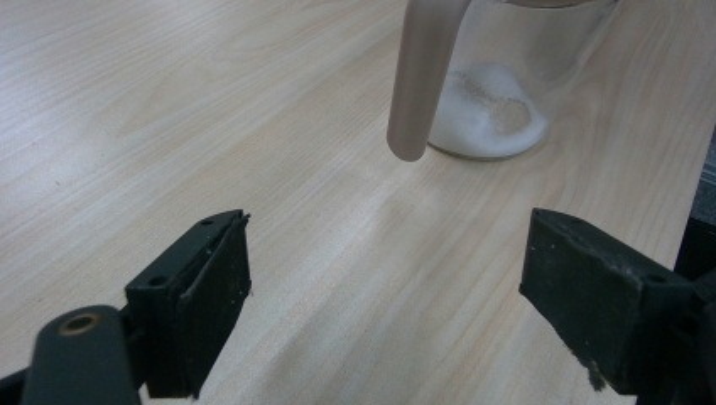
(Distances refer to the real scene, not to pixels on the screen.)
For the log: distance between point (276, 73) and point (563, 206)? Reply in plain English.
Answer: approx 18 cm
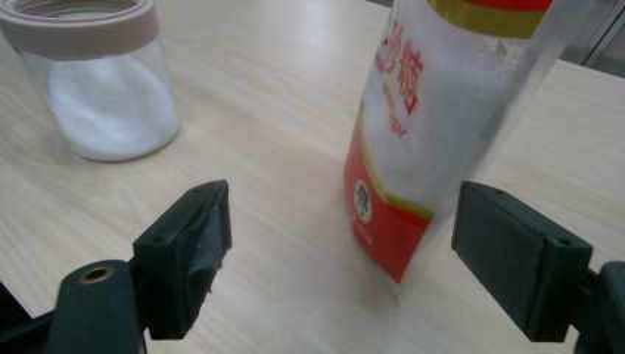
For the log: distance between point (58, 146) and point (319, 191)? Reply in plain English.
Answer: approx 19 cm
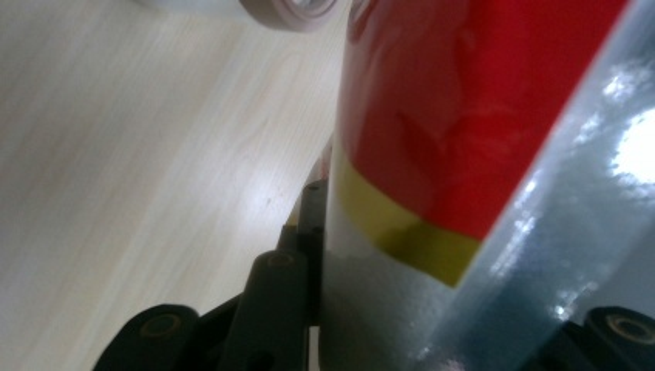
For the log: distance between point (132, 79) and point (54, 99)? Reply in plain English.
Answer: approx 4 cm
